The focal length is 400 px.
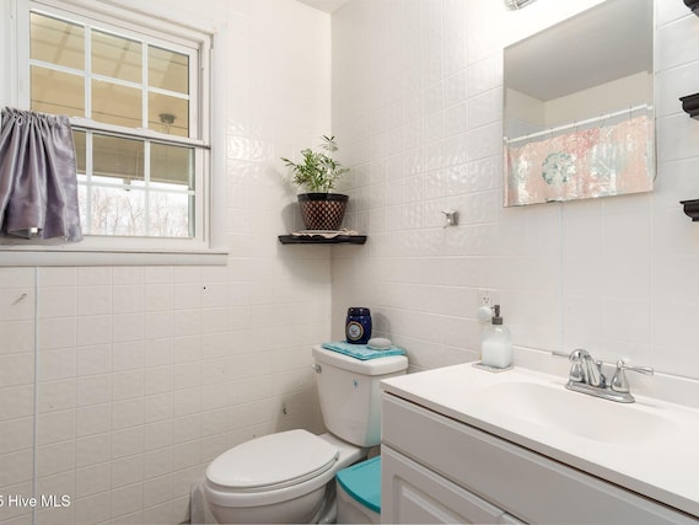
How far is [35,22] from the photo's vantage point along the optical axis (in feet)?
5.00

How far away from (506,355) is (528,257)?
1.05 feet

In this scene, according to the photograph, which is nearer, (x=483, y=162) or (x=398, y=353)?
(x=483, y=162)

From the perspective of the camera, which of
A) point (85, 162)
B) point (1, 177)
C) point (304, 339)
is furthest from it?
point (304, 339)

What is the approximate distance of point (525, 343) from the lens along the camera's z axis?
4.16 ft

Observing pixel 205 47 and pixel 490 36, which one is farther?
pixel 205 47

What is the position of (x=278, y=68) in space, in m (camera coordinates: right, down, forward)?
(-0.36, -0.99, 2.03)

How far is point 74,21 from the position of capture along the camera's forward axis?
159 centimetres

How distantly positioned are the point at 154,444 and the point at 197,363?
0.36 metres

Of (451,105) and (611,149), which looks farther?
(451,105)

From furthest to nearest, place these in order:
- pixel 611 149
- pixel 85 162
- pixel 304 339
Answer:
1. pixel 304 339
2. pixel 85 162
3. pixel 611 149

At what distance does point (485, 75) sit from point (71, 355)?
1838 mm

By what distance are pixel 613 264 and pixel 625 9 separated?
675 millimetres

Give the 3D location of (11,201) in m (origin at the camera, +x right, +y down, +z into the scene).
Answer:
(-1.15, -0.21, 1.36)

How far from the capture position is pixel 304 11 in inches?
83.4

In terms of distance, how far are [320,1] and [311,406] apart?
2138 mm

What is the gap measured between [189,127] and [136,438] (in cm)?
137

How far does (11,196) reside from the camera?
4.47ft

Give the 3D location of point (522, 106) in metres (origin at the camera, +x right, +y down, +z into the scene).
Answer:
(0.56, -0.50, 1.27)

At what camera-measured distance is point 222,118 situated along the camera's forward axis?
1837mm

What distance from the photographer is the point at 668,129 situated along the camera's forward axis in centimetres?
97

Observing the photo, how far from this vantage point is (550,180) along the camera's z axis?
47.0 inches

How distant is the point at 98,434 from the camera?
5.11ft
